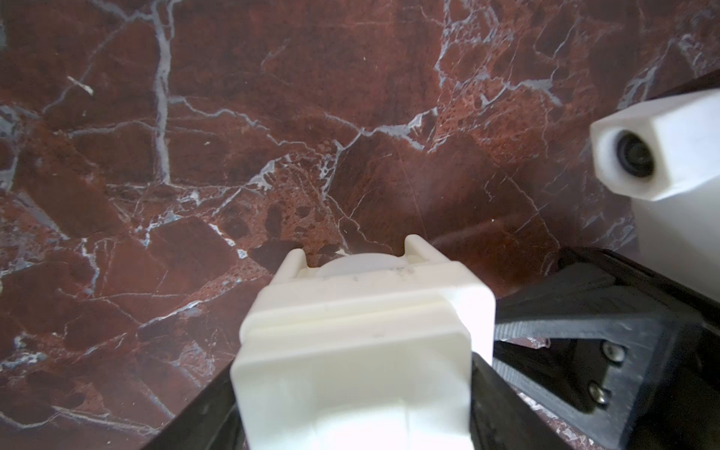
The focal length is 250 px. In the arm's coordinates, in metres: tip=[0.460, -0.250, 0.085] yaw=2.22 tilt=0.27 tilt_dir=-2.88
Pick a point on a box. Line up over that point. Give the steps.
Box: pixel (350, 331)
Where the gripper would land: (358, 366)
Offset right in the picture ≈ -0.004 m
Offset up in the picture ≈ 0.021 m
Picture right, in the arm's axes = (cos(yaw), sin(yaw)) = (cos(2.22), sin(2.22)) = (-0.605, 0.797)
Picture up, in the arm's axes = (-sin(yaw), cos(yaw)) = (-0.797, -0.605)
Move = offset right · picture right + offset up · picture up = -0.004 · (-0.605, 0.797) + 0.021 · (-0.797, -0.605) = (-0.014, -0.016) m
Goal = tip + move = (0.460, -0.250) + (-0.014, -0.016) = (0.446, -0.266) m
Distance to move = √((-0.014)² + (-0.016)²) = 0.021 m
Lined up before moving (within 0.02 m)? 0.021 ≥ 0.02, so no
